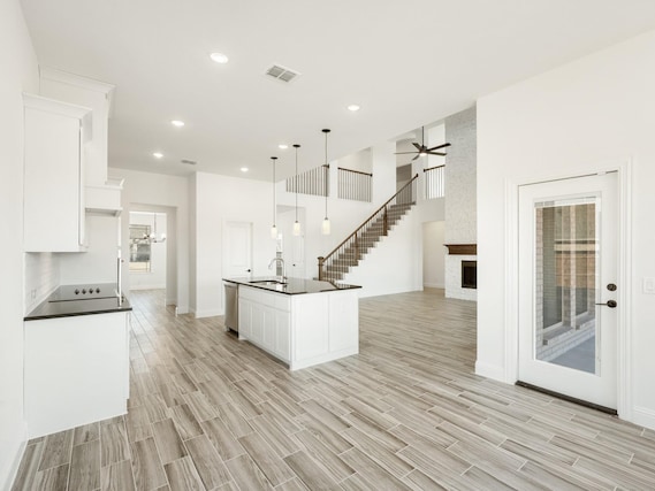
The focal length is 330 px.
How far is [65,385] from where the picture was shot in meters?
2.70

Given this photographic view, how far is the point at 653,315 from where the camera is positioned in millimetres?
2475

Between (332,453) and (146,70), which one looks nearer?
(332,453)

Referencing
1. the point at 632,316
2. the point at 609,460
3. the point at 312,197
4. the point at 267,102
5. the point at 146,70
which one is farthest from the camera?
the point at 312,197

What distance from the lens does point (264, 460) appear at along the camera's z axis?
2241mm

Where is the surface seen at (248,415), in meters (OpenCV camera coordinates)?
(-0.66, 1.44, 2.85)

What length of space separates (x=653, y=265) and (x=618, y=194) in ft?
2.00

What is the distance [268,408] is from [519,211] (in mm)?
3063

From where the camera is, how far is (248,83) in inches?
136

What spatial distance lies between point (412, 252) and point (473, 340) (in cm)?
590

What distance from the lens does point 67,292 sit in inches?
167

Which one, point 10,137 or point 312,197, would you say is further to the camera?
point 312,197

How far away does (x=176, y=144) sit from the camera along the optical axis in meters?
5.42

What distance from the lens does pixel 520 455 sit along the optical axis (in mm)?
2180

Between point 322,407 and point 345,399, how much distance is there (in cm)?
25

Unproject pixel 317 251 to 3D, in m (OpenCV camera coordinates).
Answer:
(-0.29, 0.18, 10.08)

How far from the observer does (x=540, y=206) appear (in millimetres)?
3185

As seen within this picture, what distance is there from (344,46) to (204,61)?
129cm

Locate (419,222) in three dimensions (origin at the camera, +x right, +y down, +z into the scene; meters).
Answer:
(2.98, -0.74, 10.63)

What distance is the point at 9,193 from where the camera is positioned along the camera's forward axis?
2142 millimetres

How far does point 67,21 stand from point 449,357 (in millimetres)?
4963

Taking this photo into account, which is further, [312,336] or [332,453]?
[312,336]

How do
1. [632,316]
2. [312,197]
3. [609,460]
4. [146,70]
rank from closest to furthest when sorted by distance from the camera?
1. [609,460]
2. [632,316]
3. [146,70]
4. [312,197]
